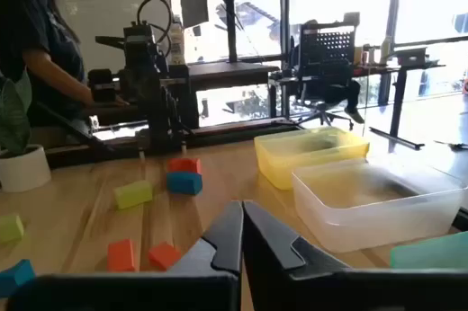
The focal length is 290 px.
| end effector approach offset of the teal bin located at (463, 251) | 0.130 meters |
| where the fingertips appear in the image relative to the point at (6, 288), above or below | above |
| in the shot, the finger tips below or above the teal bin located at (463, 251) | above |
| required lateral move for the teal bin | right |
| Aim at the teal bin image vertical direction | down |
